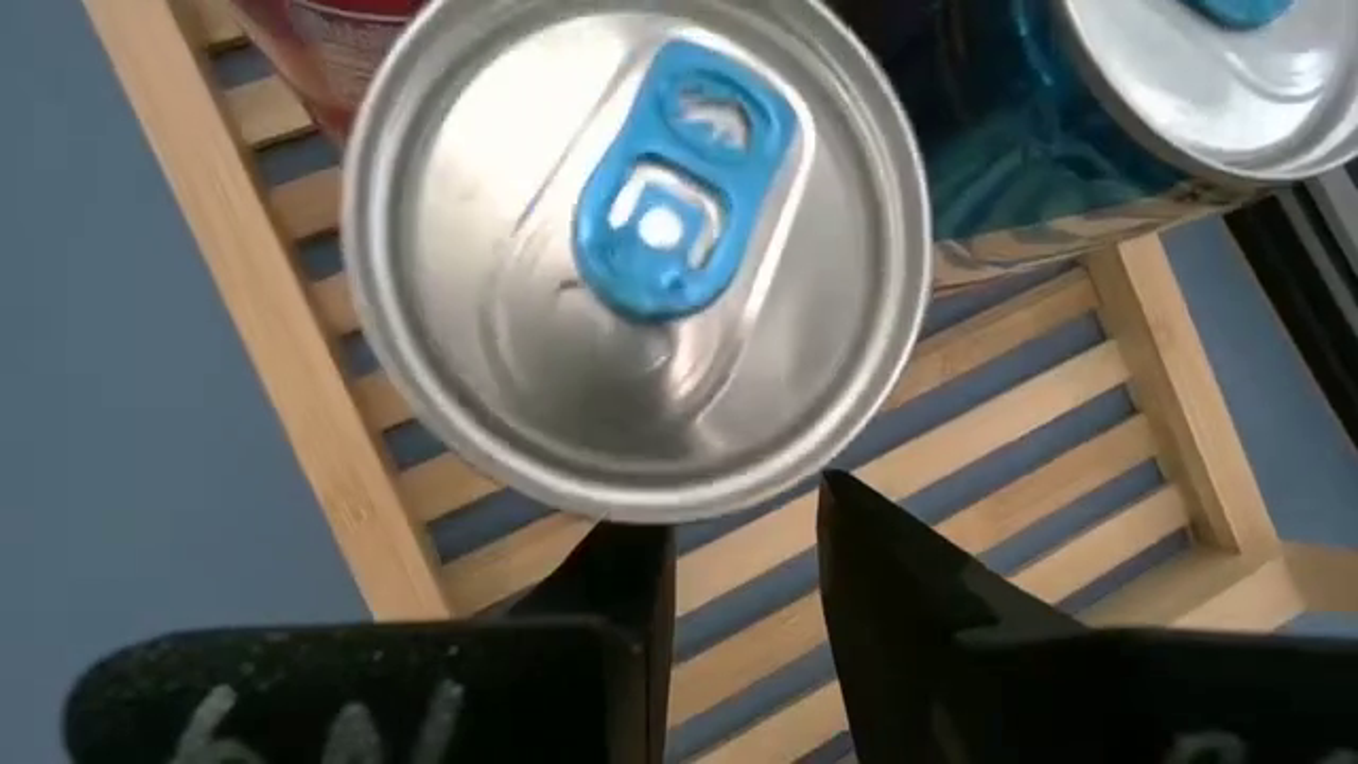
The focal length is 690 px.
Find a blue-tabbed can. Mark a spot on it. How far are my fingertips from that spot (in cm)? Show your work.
Where the fingertips would meet: at (751, 504), depth ≈ 10.9 cm
Blue-tabbed can: at (635, 253), depth ≈ 6.2 cm
Forward = object depth − fingertip depth = 6.2 − 10.9 = -4.7 cm
Right of the fingertips ≈ -1.5 cm
Down from the fingertips ≈ -3.0 cm
Distance = √(forward² + right² + down²) = √((-4.7)² + (-1.5)² + (-3.0)²) = 5.8 cm
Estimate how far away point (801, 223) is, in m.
0.067
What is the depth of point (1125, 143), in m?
0.074
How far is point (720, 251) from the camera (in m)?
0.063
